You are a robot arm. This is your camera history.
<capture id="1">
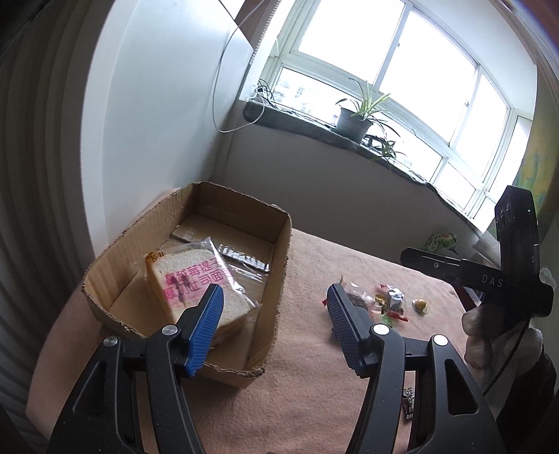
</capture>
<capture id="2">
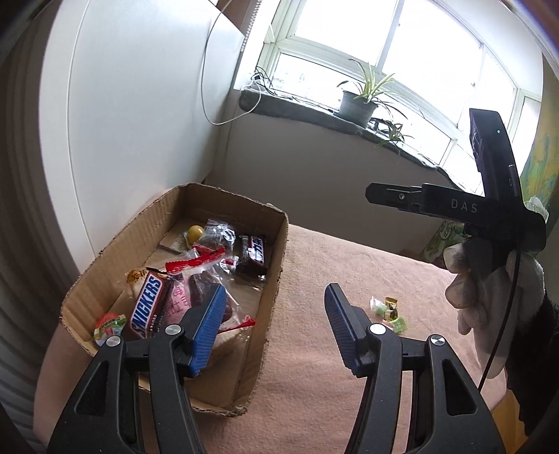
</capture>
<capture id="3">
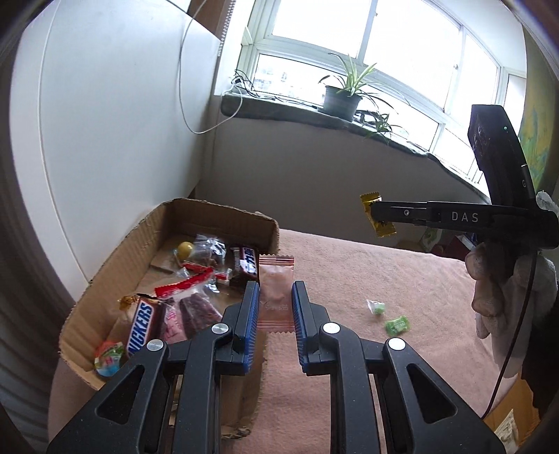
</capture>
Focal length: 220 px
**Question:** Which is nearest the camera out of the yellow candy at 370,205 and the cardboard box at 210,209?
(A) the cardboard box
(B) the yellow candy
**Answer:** B

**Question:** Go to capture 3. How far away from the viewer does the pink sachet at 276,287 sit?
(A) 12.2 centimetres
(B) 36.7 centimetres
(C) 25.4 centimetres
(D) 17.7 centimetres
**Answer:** A

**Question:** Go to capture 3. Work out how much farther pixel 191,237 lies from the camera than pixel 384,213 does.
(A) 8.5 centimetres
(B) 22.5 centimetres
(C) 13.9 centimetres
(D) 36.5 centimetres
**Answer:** C

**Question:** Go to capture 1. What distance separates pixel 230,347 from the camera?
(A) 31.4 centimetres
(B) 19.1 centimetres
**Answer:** B

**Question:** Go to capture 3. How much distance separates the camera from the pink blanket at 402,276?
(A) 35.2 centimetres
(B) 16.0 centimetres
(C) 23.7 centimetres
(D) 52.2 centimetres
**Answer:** A

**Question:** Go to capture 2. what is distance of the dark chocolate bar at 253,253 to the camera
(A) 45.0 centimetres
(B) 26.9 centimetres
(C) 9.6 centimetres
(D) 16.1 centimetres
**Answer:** B

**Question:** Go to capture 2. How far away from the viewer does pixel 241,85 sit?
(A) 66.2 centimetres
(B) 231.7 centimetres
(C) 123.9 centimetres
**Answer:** A

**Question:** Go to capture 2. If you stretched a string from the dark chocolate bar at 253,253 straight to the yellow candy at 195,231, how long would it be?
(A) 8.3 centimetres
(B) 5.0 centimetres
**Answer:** A

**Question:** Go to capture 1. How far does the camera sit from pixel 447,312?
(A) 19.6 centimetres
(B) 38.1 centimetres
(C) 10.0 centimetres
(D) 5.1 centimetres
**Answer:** B

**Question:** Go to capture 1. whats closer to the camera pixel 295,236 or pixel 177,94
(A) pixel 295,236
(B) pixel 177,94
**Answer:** B

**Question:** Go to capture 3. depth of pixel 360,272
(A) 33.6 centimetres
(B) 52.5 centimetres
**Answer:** A

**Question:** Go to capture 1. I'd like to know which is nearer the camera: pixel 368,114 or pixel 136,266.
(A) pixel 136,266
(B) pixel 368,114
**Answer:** A

